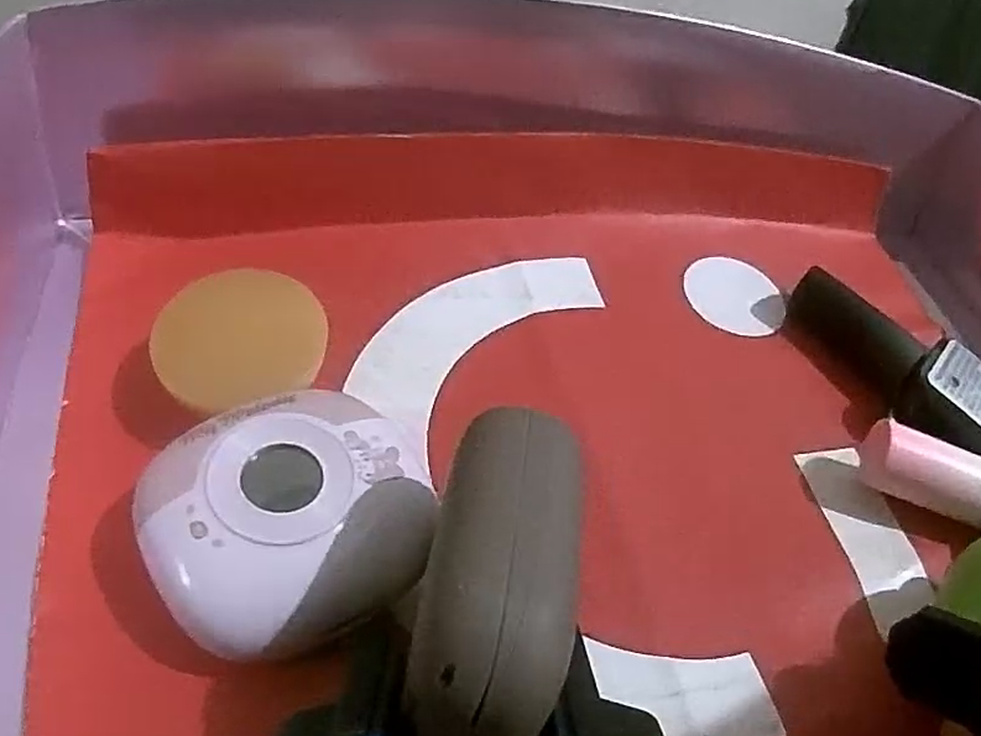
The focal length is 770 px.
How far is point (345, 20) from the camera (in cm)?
16.9
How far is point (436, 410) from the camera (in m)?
0.168
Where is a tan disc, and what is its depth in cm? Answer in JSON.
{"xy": [240, 335], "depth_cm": 15.0}
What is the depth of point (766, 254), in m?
0.223
